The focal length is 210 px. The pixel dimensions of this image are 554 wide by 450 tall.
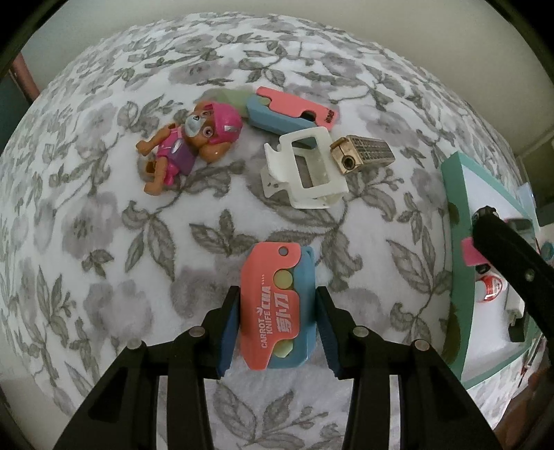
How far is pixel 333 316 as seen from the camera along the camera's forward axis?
89mm

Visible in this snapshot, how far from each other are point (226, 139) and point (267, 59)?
158mm

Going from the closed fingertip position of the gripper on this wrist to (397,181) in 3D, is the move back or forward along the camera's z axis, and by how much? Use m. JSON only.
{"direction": "forward", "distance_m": 0.030}

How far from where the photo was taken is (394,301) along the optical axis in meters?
0.135

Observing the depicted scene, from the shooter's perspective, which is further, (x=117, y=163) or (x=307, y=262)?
(x=117, y=163)

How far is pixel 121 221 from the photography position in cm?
12.7

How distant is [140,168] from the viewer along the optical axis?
138mm

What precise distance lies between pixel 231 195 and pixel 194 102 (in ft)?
0.360

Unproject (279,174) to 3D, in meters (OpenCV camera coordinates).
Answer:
(0.002, -0.037, 0.121)

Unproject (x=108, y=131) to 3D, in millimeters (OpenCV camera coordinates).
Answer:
(-169, -107, 144)

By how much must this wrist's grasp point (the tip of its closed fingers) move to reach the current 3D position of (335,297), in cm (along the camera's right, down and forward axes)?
(3.9, 0.4, 0.1)

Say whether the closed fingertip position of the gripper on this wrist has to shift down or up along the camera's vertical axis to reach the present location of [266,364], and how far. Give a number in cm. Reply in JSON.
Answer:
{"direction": "down", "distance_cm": 3.1}

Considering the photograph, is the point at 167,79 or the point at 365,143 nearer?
the point at 365,143

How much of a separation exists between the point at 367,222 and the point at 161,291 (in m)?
0.151

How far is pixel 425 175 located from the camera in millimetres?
168

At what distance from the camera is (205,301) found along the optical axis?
12.2 centimetres

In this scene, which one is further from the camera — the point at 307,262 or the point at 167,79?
the point at 167,79

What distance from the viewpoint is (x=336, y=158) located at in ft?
0.381

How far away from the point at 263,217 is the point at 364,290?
85mm

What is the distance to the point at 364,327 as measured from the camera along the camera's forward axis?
0.077 m

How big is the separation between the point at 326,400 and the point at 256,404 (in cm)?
4.8

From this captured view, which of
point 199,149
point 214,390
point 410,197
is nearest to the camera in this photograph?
point 214,390

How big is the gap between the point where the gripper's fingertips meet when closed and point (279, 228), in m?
0.041

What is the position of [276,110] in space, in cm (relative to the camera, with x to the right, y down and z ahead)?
(0.0, -9.7, 14.1)

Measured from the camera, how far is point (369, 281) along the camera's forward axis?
13.6 cm

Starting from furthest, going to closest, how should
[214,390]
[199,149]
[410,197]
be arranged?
[410,197] → [199,149] → [214,390]

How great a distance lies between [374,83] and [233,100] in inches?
7.32
